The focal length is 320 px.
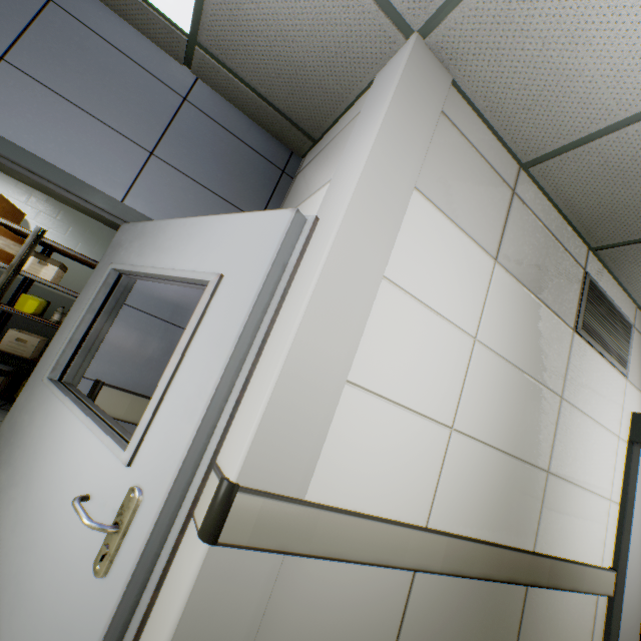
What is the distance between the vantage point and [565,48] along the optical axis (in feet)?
4.65

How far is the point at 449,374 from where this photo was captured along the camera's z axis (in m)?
1.64

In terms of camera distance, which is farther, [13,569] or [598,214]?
[598,214]

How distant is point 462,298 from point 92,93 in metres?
2.54

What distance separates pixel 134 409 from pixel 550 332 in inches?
108

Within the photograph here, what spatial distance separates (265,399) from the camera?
113 cm

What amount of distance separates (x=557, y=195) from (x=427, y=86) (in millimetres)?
1212

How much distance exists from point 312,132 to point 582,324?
2439 mm

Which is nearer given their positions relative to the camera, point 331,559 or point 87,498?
point 87,498

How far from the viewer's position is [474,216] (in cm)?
179

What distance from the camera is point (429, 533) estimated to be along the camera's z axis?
146cm

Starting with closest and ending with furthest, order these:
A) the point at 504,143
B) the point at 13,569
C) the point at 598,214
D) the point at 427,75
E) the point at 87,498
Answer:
the point at 87,498
the point at 13,569
the point at 427,75
the point at 504,143
the point at 598,214

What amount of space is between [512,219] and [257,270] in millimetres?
1734

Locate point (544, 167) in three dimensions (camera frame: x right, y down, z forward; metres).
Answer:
(1.38, -0.94, 1.97)

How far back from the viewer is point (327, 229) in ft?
4.48

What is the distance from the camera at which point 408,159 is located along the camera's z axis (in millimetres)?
1510

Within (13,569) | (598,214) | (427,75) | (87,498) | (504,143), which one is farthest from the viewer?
(598,214)

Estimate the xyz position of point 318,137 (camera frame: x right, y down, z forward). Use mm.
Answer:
(-11, -1369, 2400)

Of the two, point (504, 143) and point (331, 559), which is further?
point (504, 143)

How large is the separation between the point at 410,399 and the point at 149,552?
3.67ft

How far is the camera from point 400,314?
1.49m

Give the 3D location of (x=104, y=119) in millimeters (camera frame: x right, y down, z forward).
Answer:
(-1352, -1258, 2008)

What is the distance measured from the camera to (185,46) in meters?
2.09
